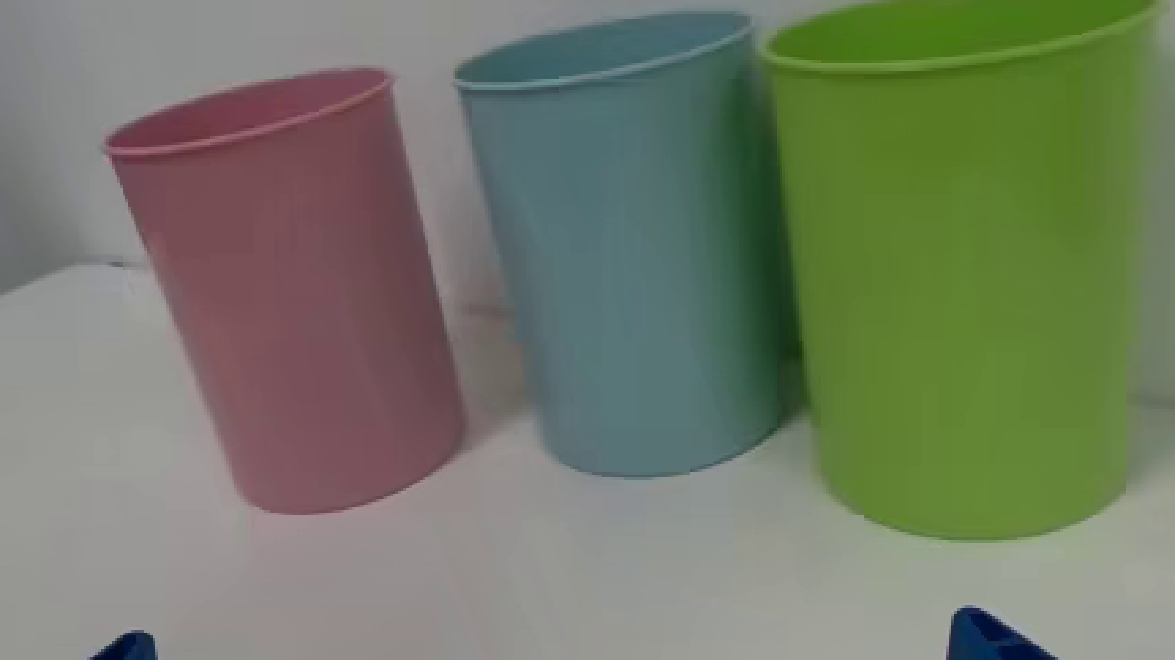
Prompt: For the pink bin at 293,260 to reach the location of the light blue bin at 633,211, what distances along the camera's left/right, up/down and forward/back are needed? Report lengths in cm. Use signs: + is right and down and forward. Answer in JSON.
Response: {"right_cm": 17.0, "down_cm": -1.9, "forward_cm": -5.0}

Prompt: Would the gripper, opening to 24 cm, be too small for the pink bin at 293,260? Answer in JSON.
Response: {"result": false}

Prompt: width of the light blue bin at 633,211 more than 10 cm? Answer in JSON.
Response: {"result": true}

